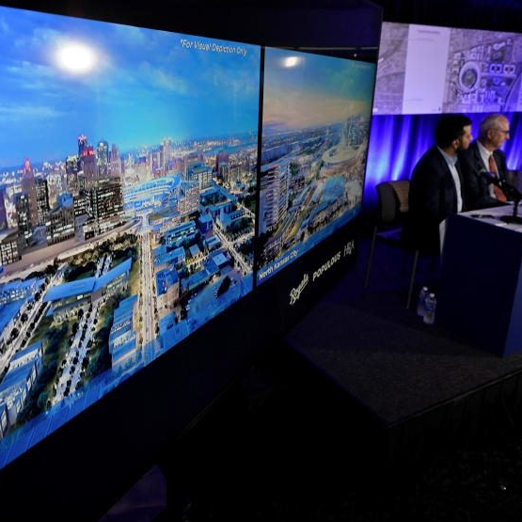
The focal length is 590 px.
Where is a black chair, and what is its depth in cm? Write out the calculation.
Location: (391, 224)
Edge pixels: (392, 181), (407, 306)
Apparent size = sqrt((407 - 392)^2 + (306 - 181)^2) = 126 px
True size: about 90.3 cm
Distance from the camera = focal length * true size / apparent size = 590 * 90.3 / 126 = 422.8 cm
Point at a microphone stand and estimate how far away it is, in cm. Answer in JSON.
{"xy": [517, 201], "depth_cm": 313.2}
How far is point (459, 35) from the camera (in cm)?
597.7
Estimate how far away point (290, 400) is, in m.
3.215
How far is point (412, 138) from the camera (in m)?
6.229
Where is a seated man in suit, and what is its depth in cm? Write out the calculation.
Location: (437, 184)
Edge pixels: (420, 252), (458, 115)
Apparent size = sqrt((458 - 420)^2 + (252 - 115)^2) = 142 px
True size: about 87.1 cm
Distance from the camera = focal length * true size / apparent size = 590 * 87.1 / 142 = 361.9 cm
